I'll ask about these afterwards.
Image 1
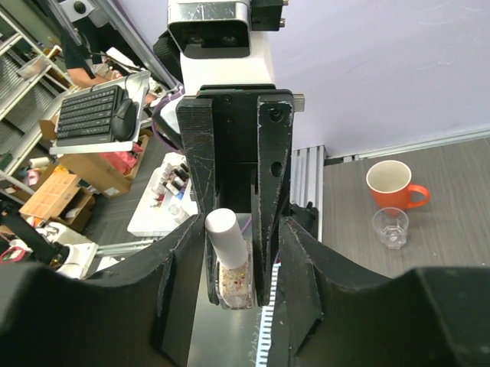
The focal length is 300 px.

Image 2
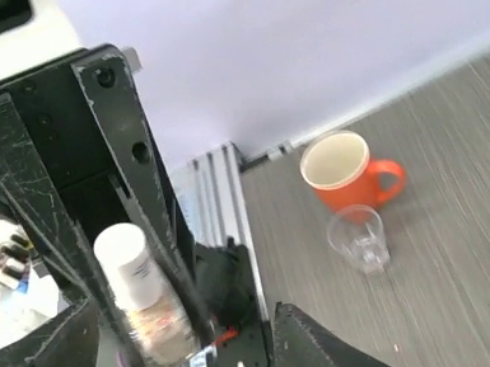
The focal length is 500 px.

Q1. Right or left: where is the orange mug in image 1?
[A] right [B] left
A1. [A] right

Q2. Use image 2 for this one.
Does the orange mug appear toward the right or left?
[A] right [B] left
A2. [A] right

